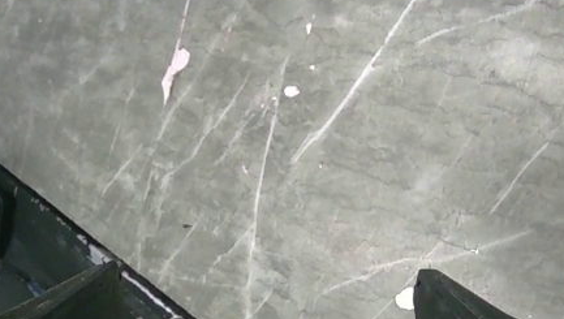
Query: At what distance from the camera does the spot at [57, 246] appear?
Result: The camera is 39.3 centimeters from the spot at [57, 246].
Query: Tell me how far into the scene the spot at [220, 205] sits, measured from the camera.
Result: About 29.3 centimeters from the camera.
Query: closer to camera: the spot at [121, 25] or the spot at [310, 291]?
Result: Should be the spot at [310, 291].
